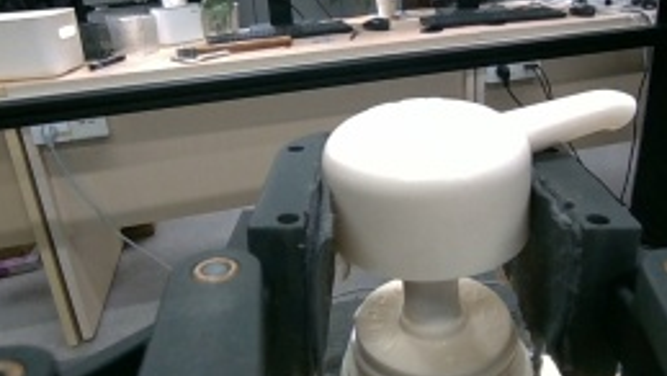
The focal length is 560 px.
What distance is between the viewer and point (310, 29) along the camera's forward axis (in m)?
1.611

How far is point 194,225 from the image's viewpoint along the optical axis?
2.179 m

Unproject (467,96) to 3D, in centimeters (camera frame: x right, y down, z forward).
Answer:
(38.7, -26.4, 157.1)

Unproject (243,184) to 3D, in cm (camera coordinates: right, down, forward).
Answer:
(-23.8, -1.3, 152.7)

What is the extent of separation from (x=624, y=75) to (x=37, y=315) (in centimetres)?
190.2

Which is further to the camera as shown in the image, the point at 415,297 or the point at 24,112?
the point at 24,112

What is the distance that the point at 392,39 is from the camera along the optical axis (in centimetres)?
143.0

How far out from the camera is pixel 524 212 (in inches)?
3.49

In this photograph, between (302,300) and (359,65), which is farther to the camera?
(359,65)

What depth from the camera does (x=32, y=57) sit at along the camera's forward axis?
51.40 inches

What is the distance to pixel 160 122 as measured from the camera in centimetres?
141.4

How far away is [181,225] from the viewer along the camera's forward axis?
2.185 meters

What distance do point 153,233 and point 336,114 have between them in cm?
98.8

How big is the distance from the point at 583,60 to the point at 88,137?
4.490ft

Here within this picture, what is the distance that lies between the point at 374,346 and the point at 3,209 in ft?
5.043

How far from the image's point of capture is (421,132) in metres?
0.093

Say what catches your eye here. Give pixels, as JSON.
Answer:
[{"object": "desk", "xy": [323, 60]}]

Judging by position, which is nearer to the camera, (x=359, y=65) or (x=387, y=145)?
(x=387, y=145)
